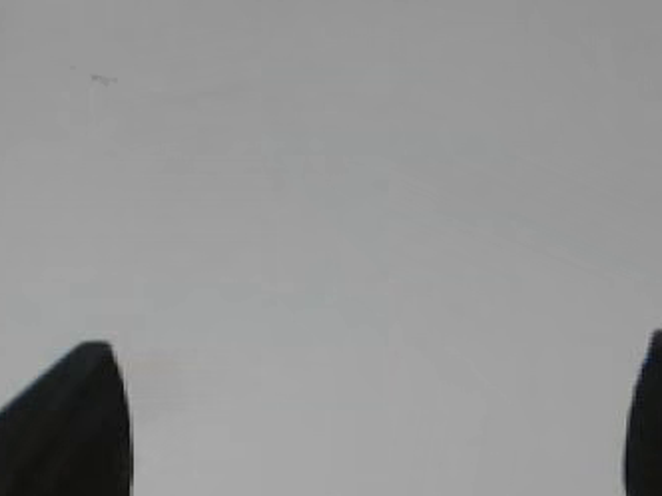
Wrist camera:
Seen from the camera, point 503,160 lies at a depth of 15.9 in.
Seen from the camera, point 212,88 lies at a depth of 17.2 in.
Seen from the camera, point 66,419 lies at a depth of 3.9 in.
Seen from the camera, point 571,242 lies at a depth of 14.8 in.
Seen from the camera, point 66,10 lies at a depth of 18.5 in.
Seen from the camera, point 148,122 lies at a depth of 16.8 in.
